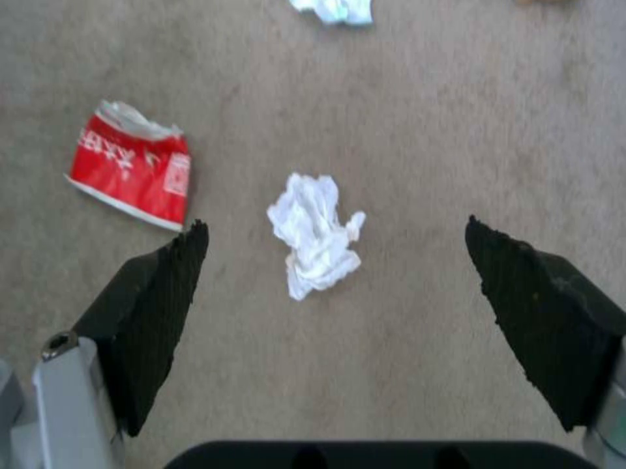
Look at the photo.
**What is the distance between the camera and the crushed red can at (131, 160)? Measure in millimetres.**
I'd estimate 385 millimetres.

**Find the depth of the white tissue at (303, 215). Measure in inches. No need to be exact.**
I'd say 14 inches.

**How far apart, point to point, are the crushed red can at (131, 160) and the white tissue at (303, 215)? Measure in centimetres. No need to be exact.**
Somewhere around 22 centimetres.

